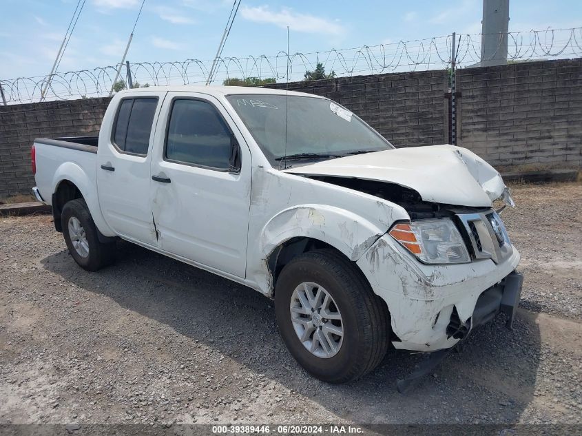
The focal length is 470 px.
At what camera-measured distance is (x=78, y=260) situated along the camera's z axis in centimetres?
534

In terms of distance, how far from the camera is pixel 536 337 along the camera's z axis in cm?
346

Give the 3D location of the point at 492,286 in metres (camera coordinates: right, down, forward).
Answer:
(1.28, 0.43, 2.95)

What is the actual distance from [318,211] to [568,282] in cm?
284

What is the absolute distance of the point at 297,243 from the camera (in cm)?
329

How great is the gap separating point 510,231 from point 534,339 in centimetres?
293

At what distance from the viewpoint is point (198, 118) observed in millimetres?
3865

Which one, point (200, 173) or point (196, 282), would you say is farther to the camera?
point (196, 282)

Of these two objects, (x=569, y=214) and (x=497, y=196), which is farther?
(x=569, y=214)

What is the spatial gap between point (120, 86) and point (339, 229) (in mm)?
8359

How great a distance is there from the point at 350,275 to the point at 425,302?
46cm

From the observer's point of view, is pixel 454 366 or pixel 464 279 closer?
pixel 464 279

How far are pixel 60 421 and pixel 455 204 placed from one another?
9.00ft

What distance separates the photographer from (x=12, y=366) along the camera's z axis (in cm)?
351

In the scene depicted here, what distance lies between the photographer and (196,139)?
3842 millimetres

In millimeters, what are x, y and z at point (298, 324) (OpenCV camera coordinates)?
(51, 725, 3160)

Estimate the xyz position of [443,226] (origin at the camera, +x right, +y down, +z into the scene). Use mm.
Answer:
(907, 49, 2771)

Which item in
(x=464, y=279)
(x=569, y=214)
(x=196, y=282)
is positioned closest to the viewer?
(x=464, y=279)

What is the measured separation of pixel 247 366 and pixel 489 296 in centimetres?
172

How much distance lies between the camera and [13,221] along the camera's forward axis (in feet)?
26.4

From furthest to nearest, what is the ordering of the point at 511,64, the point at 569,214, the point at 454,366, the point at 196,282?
1. the point at 511,64
2. the point at 569,214
3. the point at 196,282
4. the point at 454,366

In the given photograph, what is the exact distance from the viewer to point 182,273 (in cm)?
512

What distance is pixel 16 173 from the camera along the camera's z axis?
10.5m
